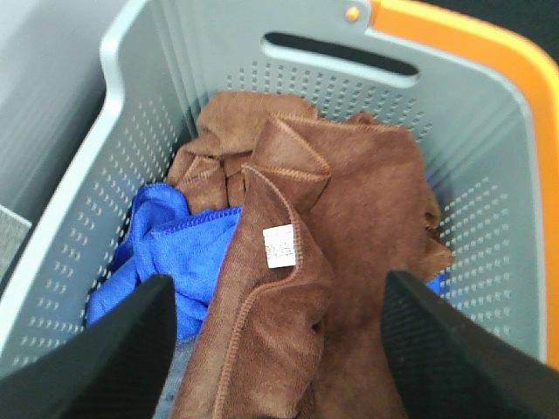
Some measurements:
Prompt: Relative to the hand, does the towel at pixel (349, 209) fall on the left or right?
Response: Right

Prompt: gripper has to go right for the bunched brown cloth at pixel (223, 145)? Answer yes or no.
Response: No

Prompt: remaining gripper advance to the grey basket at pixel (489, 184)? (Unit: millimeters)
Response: 174 mm

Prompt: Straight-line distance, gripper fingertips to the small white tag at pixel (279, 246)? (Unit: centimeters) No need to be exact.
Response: 16 cm

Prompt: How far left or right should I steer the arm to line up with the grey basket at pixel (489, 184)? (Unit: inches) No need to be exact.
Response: Right 6 in

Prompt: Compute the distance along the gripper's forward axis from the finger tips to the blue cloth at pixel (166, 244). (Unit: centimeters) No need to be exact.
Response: 17 cm

